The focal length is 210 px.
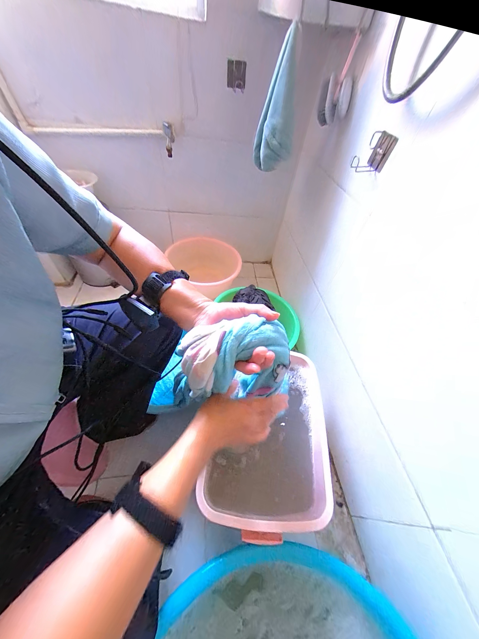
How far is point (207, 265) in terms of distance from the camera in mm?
1254

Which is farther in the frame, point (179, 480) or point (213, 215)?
point (213, 215)

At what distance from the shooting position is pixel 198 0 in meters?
0.550

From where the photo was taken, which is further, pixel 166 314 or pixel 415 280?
pixel 415 280

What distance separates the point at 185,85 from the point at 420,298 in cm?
123.7

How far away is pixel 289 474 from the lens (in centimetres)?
51.6

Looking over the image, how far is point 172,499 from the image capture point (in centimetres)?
22.7

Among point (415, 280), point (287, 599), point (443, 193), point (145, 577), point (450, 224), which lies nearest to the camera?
point (145, 577)

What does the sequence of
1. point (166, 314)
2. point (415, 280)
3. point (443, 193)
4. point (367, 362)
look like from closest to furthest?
point (166, 314)
point (443, 193)
point (415, 280)
point (367, 362)

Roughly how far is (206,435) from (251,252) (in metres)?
1.128

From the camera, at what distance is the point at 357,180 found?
64.6 cm

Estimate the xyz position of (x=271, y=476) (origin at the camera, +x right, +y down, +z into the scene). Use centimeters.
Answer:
(7.8, 38.0, 51.2)

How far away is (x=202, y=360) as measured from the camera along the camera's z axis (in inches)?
10.44

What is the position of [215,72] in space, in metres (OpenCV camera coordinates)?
(-0.069, -0.711, 0.611)

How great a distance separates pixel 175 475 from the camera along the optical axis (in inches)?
9.57

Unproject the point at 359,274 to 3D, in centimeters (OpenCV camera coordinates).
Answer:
(62.4, -23.3, 109.9)

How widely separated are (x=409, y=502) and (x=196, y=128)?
1.236 metres

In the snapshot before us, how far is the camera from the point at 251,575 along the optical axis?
436 millimetres

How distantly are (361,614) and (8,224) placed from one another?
0.821 meters

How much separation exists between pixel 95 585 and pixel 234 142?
1039 millimetres

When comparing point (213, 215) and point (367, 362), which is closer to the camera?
point (213, 215)

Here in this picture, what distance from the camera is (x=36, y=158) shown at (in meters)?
0.210
